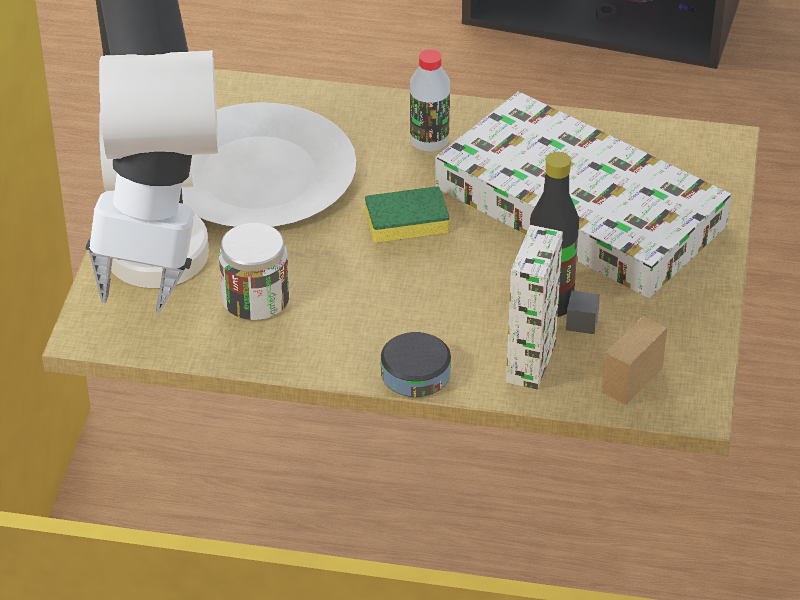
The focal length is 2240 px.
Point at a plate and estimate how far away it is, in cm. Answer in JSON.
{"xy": [270, 166], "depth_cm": 302.3}
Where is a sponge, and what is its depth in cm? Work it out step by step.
Location: (406, 214)
Edge pixels: (367, 219), (446, 209)
Apparent size = √((446 - 367)² + (219 - 209)²) = 80 px
Actual size ≈ 10.5 cm
Distance = focal length × actual size / apparent size = 2240 × 10.5 / 80 = 294.0 cm
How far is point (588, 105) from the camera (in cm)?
433.9
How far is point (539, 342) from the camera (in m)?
2.663
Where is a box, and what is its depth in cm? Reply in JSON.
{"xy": [533, 306], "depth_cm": 262.7}
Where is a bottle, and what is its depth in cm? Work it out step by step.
Location: (429, 103)
Edge pixels: (410, 100), (449, 100)
Apparent size = 449 - 410 = 39 px
Actual size ≈ 5.2 cm
Distance = focal length × actual size / apparent size = 2240 × 5.2 / 39 = 298.7 cm
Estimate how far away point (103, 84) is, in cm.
215.1
